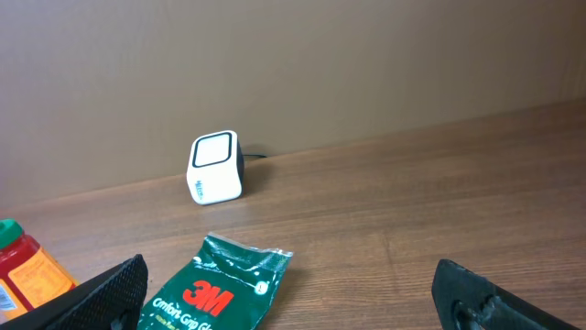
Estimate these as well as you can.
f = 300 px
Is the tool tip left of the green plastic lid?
no
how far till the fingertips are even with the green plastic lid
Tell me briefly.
About 12 cm.
